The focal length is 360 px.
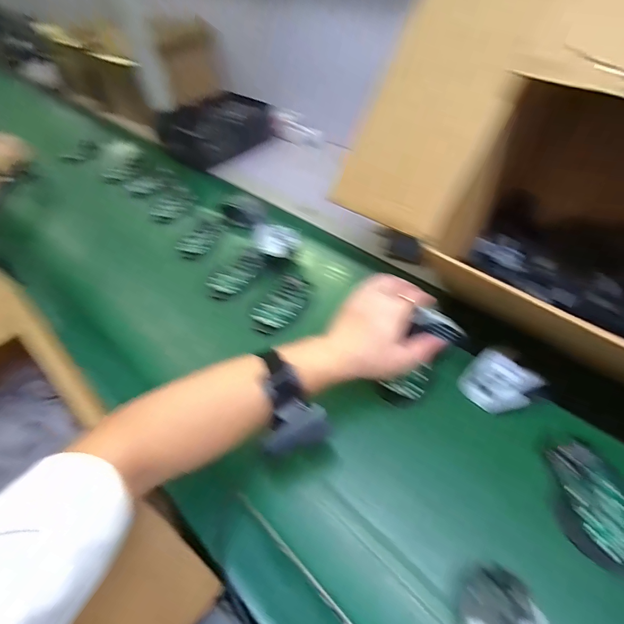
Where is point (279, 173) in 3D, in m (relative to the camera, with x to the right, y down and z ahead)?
(-0.078, -0.329, 0.852)

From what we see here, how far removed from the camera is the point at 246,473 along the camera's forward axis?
0.398 meters

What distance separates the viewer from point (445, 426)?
43.2 cm

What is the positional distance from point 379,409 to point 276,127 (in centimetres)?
71.9

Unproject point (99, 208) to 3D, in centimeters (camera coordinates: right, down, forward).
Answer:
(-70.0, -34.0, 118.0)

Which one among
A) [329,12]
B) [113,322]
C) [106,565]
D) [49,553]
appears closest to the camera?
[49,553]

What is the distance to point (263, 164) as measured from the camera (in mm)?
853

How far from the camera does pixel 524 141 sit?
0.498 m

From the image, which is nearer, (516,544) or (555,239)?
(516,544)

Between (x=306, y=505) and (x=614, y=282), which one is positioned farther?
(x=614, y=282)

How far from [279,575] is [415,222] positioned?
16.14 inches

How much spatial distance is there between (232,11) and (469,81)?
699 mm

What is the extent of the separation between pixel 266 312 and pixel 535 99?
46.8 centimetres

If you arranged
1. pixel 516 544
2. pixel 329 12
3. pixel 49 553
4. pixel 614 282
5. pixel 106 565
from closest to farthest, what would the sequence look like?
pixel 49 553 < pixel 106 565 < pixel 516 544 < pixel 614 282 < pixel 329 12

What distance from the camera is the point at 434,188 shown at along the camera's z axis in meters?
0.425

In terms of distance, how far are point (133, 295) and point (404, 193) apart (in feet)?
1.928

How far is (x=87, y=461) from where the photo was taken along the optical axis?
10.08 inches

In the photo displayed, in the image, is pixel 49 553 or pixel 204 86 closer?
pixel 49 553

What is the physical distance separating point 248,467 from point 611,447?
398mm

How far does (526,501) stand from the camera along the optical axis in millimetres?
379

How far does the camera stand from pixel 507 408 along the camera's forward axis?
0.411 meters

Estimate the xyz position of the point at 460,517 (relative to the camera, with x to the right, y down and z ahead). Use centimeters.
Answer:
(16.2, 22.4, 39.1)

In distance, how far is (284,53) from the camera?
892 millimetres
